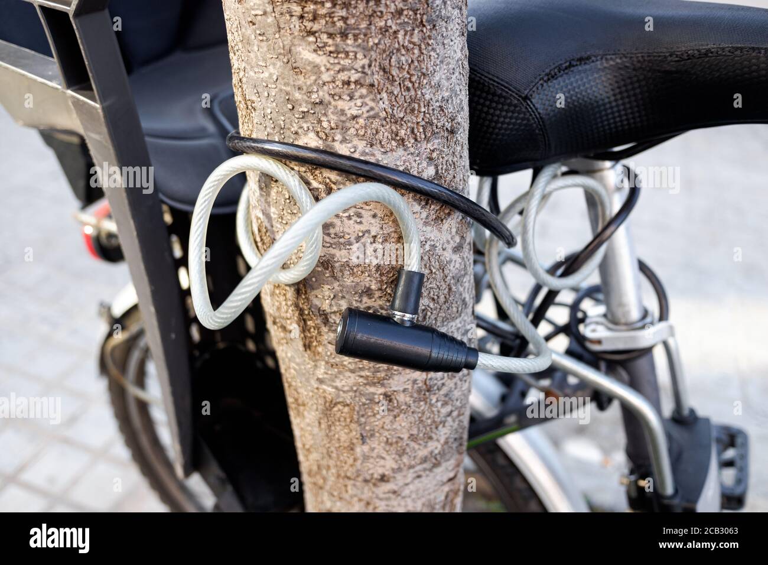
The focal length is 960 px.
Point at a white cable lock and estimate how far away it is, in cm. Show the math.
Pixel: (288, 237)
Endpoints: (189, 263), (403, 198)
Size in the image = √((403 − 189)² + (263 − 198)²) = 224 px
Actual size ≈ 11.8 cm
Distance = focal length × actual size / size in the image = 960 × 11.8 / 224 = 50.6 cm
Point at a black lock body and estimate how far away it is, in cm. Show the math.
Pixel: (402, 344)
Endpoints: (338, 330), (477, 360)
Size in the image = √((477 − 338)² + (360 − 330)²) = 142 px
Actual size ≈ 7.6 cm
Distance = focal length × actual size / size in the image = 960 × 7.6 / 142 = 51.4 cm
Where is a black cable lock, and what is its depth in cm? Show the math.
Pixel: (376, 176)
Endpoints: (229, 135), (512, 234)
Size in the image = √((512 − 229)² + (234 − 135)²) = 300 px
Actual size ≈ 15.7 cm
Distance = focal length × actual size / size in the image = 960 × 15.7 / 300 = 50.2 cm
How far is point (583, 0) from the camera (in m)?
0.65
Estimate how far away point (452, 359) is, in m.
0.53
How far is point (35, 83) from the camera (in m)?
0.63
